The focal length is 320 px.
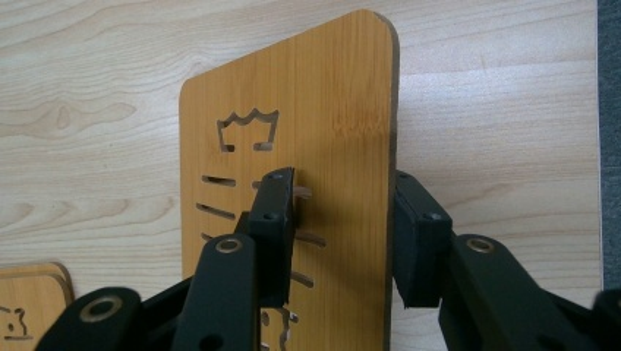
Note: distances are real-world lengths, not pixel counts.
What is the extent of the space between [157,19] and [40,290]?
196 millimetres

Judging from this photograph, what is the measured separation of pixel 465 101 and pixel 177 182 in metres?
0.161

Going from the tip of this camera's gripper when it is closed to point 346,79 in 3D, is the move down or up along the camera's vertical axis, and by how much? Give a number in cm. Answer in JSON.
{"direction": "up", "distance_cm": 3.2}

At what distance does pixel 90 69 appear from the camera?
20.1 cm

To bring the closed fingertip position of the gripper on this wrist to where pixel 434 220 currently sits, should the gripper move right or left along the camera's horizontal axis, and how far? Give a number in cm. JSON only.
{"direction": "right", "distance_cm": 1.8}

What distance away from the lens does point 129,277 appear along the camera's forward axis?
0.204 metres

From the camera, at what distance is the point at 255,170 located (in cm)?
11.8

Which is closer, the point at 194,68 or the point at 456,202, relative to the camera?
the point at 456,202

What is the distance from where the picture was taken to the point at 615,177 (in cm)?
13.4

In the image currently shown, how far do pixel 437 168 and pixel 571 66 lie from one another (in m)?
0.069

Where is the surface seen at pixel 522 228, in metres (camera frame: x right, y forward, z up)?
(0.097, 0.145, -0.025)

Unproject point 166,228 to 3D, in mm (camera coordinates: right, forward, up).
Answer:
(-88, 194, -33)

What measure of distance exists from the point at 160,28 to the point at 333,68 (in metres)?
0.148

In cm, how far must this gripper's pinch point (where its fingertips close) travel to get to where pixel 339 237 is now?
2.6

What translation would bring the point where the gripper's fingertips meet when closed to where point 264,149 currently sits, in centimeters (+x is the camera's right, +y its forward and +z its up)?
(-2.5, 0.1, 1.6)

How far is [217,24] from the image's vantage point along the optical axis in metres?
0.176

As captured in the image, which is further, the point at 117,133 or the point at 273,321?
the point at 117,133

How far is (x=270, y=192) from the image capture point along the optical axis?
3.36 inches

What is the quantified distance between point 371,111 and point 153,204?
16.4 cm

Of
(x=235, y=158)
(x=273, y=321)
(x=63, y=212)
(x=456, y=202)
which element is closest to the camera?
(x=273, y=321)

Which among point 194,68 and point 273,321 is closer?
point 273,321

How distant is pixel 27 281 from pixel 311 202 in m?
0.239

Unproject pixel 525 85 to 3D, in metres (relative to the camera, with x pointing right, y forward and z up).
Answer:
(0.095, 0.140, 0.040)

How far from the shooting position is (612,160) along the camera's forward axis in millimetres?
134

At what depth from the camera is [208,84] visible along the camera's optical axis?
146mm

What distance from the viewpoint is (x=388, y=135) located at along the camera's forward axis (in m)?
0.078

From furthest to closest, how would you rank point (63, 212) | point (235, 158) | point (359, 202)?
point (63, 212)
point (235, 158)
point (359, 202)
